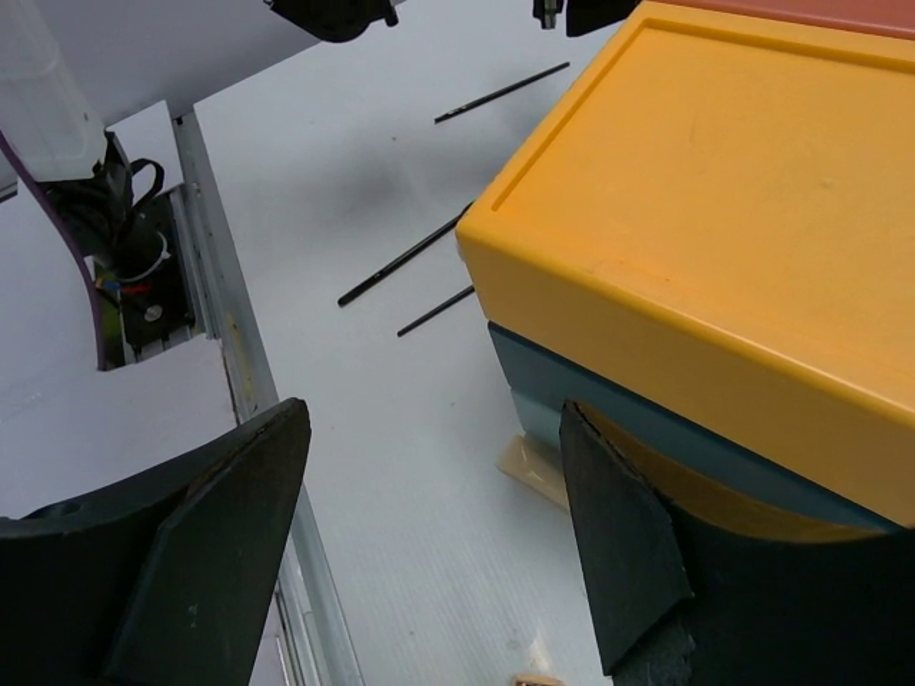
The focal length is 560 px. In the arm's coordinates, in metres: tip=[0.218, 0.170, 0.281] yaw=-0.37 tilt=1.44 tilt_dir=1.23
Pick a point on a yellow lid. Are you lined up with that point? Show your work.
Yellow lid: pixel (696, 232)
Going straight down, the gripper lands at: (526, 581)
Offset right in the image ≈ 0.088 m
Offset up in the image ≈ 0.079 m
Image right, in the arm's axes = (cos(yaw), sin(yaw)) = (cos(-0.37), sin(-0.37)) = (0.932, -0.362)
Image up, in the arm's axes = (-sin(yaw), cos(yaw)) = (0.362, 0.932)
Move = offset right × image right + offset up × image up = 0.088 × (0.932, -0.362) + 0.079 × (0.362, 0.932) = (0.111, 0.042) m
Goal = tip + move = (0.218, 0.170) + (0.111, 0.042) = (0.329, 0.212) m
Length of the move = √(0.111² + 0.042²) = 0.119 m
Lined up (within 0.02 m)? 0.119 ≥ 0.02, so no
